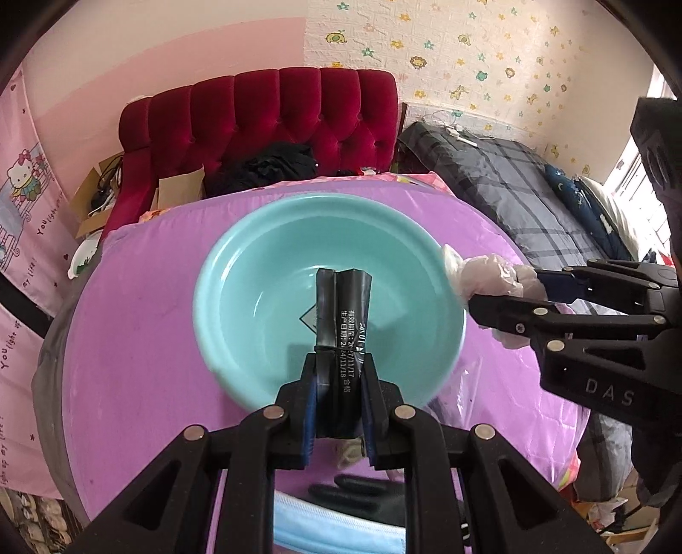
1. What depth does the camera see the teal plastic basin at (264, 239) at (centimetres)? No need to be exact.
about 30 centimeters
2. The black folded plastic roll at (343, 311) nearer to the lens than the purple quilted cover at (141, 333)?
yes
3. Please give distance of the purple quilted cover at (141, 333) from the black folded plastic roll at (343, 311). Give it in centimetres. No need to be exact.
about 32 centimeters
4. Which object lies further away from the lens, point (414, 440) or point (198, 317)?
point (198, 317)
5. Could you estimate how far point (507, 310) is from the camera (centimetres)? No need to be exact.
about 11 centimeters
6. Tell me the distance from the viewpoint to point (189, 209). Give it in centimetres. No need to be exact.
about 41 centimeters
